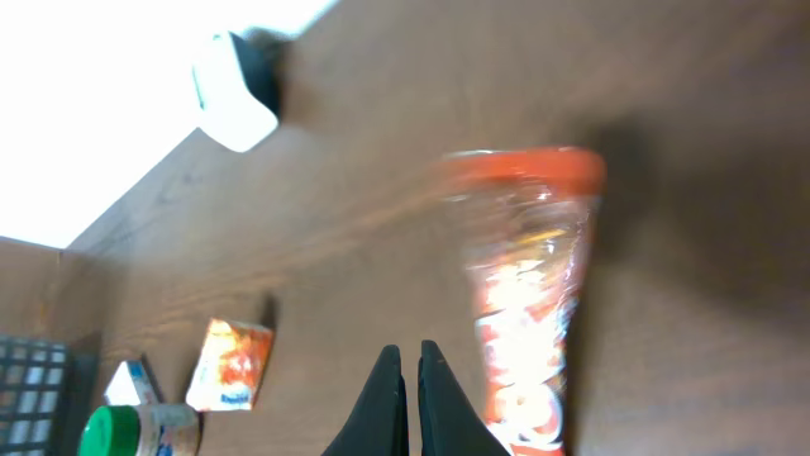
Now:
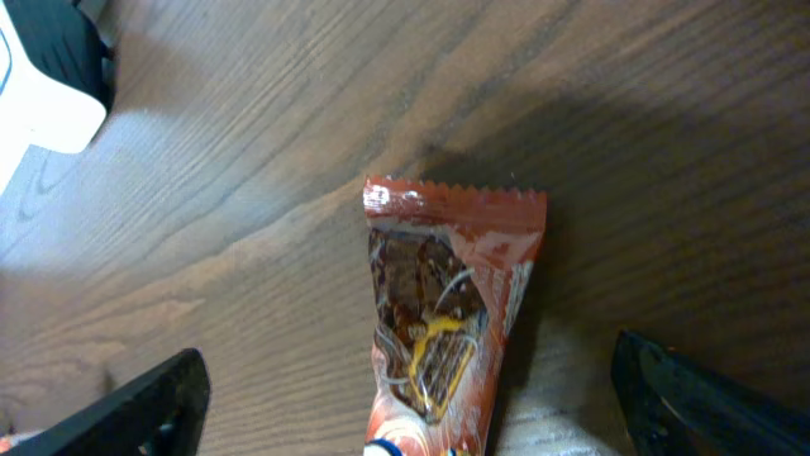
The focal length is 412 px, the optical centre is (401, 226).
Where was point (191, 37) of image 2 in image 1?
[369, 81]
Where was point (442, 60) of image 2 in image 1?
[555, 103]
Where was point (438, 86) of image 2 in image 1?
[553, 115]
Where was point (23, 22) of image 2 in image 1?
[241, 61]
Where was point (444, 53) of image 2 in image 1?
[557, 100]
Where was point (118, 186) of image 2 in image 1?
[287, 173]
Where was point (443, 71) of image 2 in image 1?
[556, 108]
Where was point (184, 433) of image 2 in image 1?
on the gripper
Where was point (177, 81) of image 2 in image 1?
[354, 107]
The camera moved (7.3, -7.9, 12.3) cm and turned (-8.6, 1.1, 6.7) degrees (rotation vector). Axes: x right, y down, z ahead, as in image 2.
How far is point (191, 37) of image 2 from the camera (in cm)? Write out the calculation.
Match in image 1: (369, 81)
Lens distortion: small
Without the rotation = (369, 81) rotated by (8.6, -1.1, -6.7) degrees = (337, 12)
Shift in x = 337 − 191 = 146 px
Pixels from centre = 337 − 401 = -64 px
Depth = (focal length × move right − pixels from centre × move ahead) / shift = (412 × 7.3 − (-64) × 12.3) / 146 = (3007.6 − (-787.2)) / 146 = 3794.8 / 146 = 26.0 cm
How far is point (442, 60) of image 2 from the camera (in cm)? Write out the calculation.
Match in image 1: (555, 103)
Lens distortion: small
Without the rotation = (555, 103) rotated by (8.6, -1.1, -6.7) degrees = (535, 15)
Shift in x = 535 − 442 = 93 px
Pixels from centre = 535 − 401 = 134 px
Depth = (focal length × move right − pixels from centre × move ahead) / shift = (412 × 7.3 − 134 × 12.3) / 93 = (3007.6 − 1648.2) / 93 = 1359.4 / 93 = 14.6 cm
